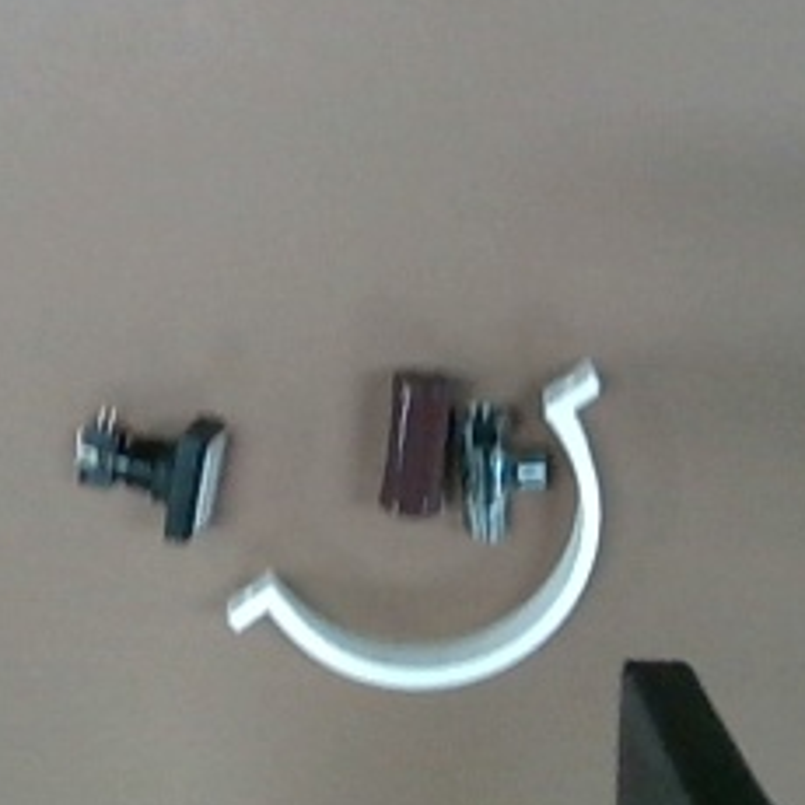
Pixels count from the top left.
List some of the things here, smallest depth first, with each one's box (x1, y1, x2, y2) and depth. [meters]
- dark brown cylinder: [378, 371, 462, 518]; 0.590 m
- black metal knob: [74, 406, 228, 542]; 0.595 m
- white curved plastic handle: [228, 360, 602, 693]; 0.614 m

